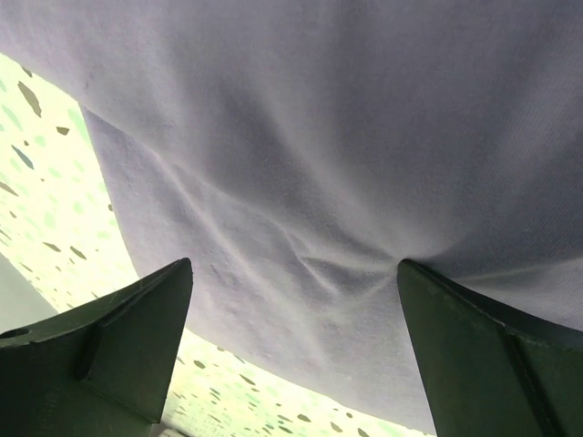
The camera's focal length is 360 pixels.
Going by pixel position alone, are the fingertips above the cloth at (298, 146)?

no

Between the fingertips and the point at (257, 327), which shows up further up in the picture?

the fingertips

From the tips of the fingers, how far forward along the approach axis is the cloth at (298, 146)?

roughly 1.5 cm

